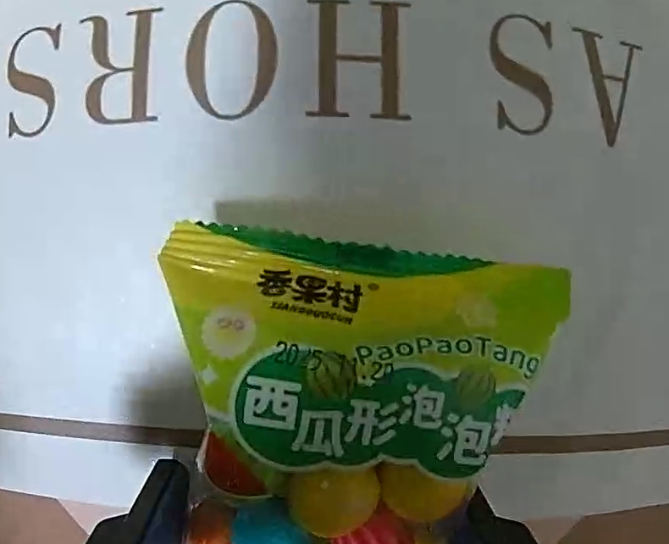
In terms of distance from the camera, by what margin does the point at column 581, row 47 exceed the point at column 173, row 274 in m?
0.032 metres
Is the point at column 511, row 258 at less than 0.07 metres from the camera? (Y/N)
N
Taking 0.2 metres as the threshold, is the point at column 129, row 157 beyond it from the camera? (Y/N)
N
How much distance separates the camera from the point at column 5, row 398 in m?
0.115 metres
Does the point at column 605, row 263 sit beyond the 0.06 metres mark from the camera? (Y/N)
Y
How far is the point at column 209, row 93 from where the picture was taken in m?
0.110 metres
